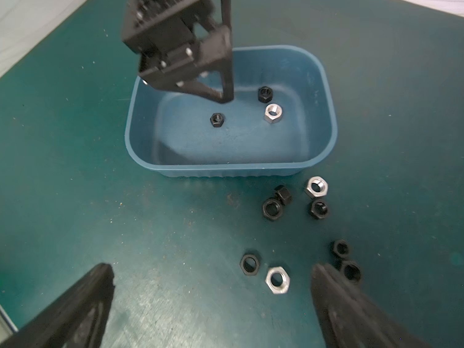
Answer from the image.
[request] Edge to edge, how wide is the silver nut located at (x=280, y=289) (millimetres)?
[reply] I'd estimate 25 millimetres.
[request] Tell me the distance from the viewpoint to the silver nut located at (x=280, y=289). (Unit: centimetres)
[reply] I'd say 23 centimetres.
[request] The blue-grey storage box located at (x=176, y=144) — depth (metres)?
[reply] About 0.32 metres.
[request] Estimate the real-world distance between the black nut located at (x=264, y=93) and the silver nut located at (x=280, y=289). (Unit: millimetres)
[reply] That's roughly 257 millimetres.
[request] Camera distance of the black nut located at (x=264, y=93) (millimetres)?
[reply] I'd say 334 millimetres.
